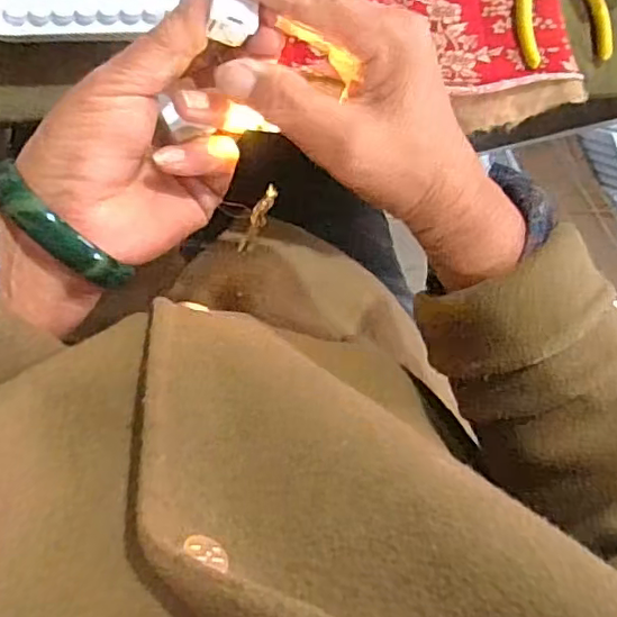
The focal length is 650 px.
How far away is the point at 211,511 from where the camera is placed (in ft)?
0.668

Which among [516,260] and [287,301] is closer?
[516,260]

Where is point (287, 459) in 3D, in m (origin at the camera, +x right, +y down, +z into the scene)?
(-0.007, 0.045, 0.208)

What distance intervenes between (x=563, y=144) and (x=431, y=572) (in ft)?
2.504

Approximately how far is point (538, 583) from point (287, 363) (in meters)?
0.099

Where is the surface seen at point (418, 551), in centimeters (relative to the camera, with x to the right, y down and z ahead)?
(3.0, 6.5, 18.9)

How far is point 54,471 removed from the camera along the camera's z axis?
0.216m

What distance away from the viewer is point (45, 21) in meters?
0.317

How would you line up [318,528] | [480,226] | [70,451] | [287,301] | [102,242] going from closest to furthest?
[318,528] < [70,451] < [102,242] < [480,226] < [287,301]

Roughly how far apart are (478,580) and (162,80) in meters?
0.200

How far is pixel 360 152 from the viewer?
24.7 cm

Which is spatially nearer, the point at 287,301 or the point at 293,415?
the point at 293,415

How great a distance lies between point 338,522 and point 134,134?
159 millimetres

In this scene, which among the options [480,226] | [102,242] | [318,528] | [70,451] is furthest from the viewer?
[480,226]

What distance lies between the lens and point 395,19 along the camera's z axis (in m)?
0.236

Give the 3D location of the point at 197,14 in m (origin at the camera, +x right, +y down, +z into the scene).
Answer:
(-0.043, -0.114, 0.237)

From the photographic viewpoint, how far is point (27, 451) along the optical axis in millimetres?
216

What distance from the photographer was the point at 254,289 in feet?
1.344

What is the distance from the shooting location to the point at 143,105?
0.810 feet

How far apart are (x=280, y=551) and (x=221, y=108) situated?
0.166 m

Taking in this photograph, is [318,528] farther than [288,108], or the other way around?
[288,108]

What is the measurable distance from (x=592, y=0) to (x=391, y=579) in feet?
1.146

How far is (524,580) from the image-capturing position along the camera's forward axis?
0.180 m
